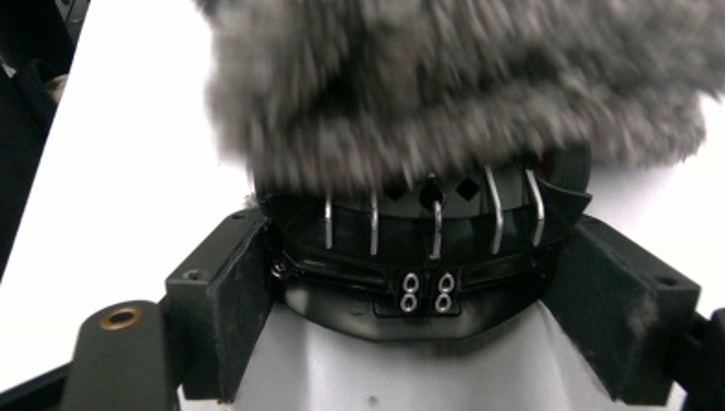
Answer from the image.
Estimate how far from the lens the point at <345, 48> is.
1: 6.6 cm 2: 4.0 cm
1
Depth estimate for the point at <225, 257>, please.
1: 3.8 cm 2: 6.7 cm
2
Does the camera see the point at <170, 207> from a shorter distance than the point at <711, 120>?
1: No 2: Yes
2
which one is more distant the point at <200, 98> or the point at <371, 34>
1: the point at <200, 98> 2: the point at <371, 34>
1
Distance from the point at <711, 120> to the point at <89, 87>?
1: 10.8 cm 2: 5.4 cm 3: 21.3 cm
3
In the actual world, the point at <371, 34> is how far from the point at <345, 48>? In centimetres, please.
0.5 cm
